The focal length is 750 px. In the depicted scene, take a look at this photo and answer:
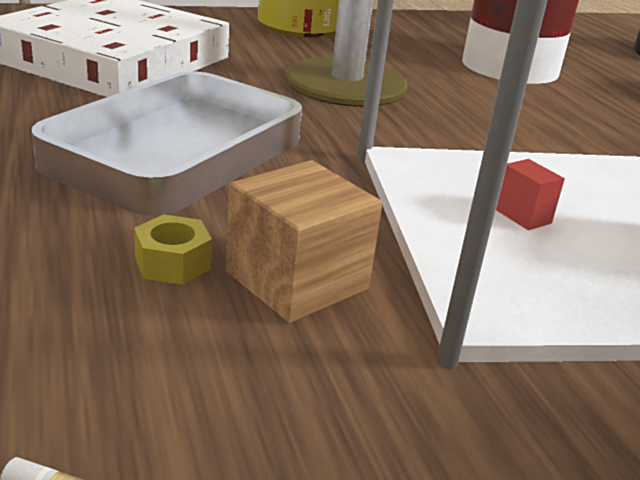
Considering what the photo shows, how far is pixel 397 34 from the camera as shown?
0.751m

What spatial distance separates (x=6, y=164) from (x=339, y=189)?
0.212 meters

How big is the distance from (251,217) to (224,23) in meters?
0.337

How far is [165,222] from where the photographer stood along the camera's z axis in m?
0.360

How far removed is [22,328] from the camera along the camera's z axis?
30.9cm

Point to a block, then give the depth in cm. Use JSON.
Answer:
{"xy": [529, 194], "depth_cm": 39.9}

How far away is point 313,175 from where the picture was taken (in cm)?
34.7

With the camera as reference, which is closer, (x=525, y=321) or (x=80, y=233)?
(x=525, y=321)

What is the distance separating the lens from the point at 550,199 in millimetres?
402

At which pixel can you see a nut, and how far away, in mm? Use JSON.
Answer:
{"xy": [172, 257], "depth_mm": 339}

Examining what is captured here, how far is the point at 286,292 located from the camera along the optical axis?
323 mm

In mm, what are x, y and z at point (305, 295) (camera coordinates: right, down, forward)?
(-6, 24, 327)

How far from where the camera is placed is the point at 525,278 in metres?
0.363

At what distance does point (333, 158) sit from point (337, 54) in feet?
0.452

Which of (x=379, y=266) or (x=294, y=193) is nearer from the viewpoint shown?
(x=294, y=193)

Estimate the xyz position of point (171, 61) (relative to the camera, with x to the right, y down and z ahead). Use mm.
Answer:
(-112, -134, 567)

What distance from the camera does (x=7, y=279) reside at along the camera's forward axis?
33.7cm

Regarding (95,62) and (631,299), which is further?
(95,62)

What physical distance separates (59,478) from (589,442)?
189mm
